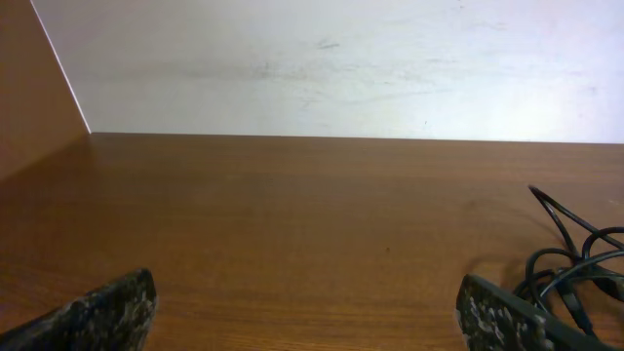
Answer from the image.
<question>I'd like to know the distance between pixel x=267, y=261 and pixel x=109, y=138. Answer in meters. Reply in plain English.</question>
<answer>Best guess: 0.518 m.</answer>
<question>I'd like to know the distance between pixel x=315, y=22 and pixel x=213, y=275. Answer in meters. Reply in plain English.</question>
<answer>Best guess: 0.431 m.</answer>
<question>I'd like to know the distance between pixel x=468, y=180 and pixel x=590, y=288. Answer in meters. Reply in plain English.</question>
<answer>Best guess: 0.205 m.</answer>
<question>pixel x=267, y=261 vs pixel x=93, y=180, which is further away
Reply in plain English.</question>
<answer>Pixel x=93, y=180 is farther.</answer>
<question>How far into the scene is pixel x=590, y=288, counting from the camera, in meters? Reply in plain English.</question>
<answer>0.303 m.</answer>
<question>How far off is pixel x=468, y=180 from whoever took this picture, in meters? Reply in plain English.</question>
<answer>0.479 m.</answer>
